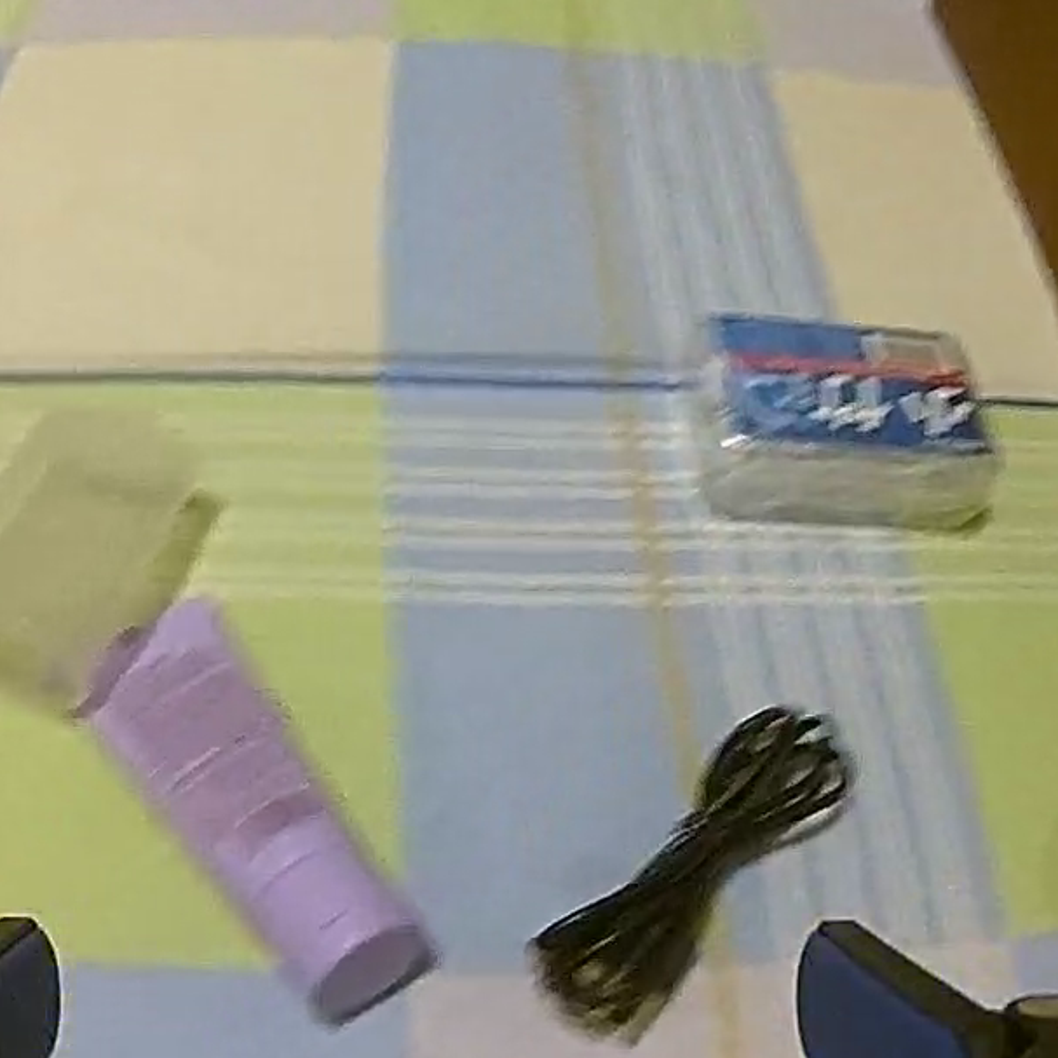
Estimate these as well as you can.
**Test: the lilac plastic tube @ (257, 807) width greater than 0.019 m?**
yes

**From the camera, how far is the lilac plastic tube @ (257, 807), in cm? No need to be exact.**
around 27 cm

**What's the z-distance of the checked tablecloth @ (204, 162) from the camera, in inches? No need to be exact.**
around 16 in

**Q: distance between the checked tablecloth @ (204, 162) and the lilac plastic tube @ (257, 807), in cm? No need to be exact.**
around 24 cm

